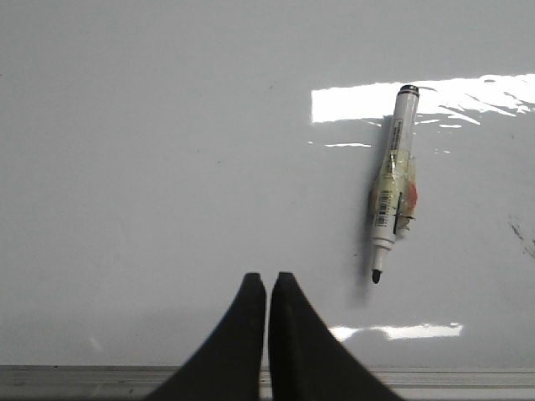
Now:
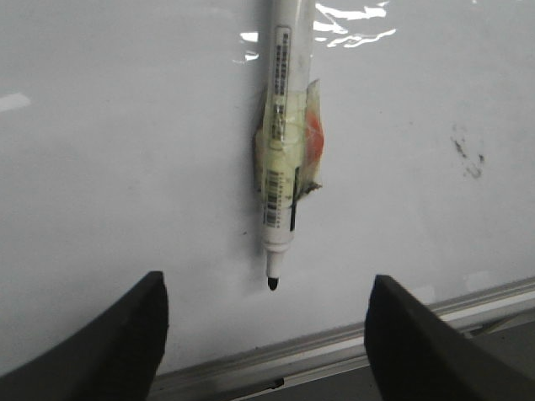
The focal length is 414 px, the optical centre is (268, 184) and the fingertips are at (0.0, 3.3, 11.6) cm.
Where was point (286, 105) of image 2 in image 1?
[397, 154]
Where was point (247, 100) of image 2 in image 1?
[368, 170]
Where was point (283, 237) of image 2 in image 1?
[388, 235]
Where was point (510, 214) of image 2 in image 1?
out of view
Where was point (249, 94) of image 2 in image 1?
[370, 167]
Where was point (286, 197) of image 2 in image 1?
[392, 207]
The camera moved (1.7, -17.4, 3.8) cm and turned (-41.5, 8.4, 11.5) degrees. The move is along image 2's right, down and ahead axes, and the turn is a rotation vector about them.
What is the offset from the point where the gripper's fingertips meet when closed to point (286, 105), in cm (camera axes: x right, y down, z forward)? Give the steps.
In image 1: (397, 154)
Lens distortion: small
With the camera's turn undone = (397, 154) rotated by (41.5, -8.4, -11.5) degrees = (321, -262)
Parallax in y = -262 - 105 = -367 px
Pixels from centre = -262 - 184 = -446 px
Depth = (focal length · move down - pixels from centre · move ahead) / parallax = (414 · (-17.4) - (-446) · 3.8) / (-367) = (-7203.6 - (-1694.8)) / (-367) = -5508.8 / (-367) = 15.0 cm
Right of the camera = (x - centre x) · depth / focal length = (286 - 268) · 15.0 / 414 = 0.7 cm
Down from the camera = (y - centre y) · depth / focal length = (105 - 184) · 15.0 / 414 = -2.9 cm
Offset = (right, down, depth) - fingertips = (0.7, -2.9, 15.0) - (0.0, 3.3, 11.6) = (0.7, -6.2, 3.4) cm
Would the fingertips close on that exact spot? no
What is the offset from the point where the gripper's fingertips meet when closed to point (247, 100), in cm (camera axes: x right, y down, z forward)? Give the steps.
In image 1: (368, 170)
Lens distortion: small
With the camera's turn undone = (368, 170) rotated by (41.5, -8.4, -11.5) degrees = (284, -224)
Parallax in y = -224 - 100 = -324 px
Pixels from centre = -224 - 184 = -408 px
Depth = (focal length · move down - pixels from centre · move ahead) / parallax = (414 · (-17.4) - (-408) · 3.8) / (-324) = (-7203.6 - (-1550.4)) / (-324) = -5653.2 / (-324) = 17.4 cm
Right of the camera = (x - centre x) · depth / focal length = (247 - 268) · 17.4 / 414 = -0.9 cm
Down from the camera = (y - centre y) · depth / focal length = (100 - 184) · 17.4 / 414 = -3.5 cm
Offset = (right, down, depth) - fingertips = (-0.9, -3.5, 17.4) - (0.0, 3.3, 11.6) = (-0.9, -6.8, 5.8) cm
Would the fingertips close on that exact spot? no
